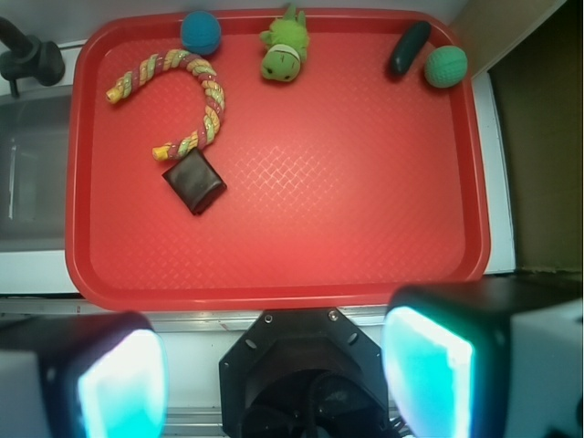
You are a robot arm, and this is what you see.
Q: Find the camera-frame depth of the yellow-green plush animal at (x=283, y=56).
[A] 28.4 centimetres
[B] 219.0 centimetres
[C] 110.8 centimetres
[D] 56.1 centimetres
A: A
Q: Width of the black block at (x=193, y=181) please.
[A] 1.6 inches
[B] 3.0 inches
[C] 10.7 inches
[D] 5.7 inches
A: A
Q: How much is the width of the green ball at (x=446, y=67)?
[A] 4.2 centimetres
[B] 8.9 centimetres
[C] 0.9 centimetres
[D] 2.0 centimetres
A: A
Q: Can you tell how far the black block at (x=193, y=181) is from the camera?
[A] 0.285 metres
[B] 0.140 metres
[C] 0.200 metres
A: A
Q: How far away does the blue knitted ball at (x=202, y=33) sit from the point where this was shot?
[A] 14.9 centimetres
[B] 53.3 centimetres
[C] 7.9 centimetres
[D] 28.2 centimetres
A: D
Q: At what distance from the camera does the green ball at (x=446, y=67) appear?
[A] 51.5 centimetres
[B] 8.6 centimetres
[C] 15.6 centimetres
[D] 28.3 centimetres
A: D
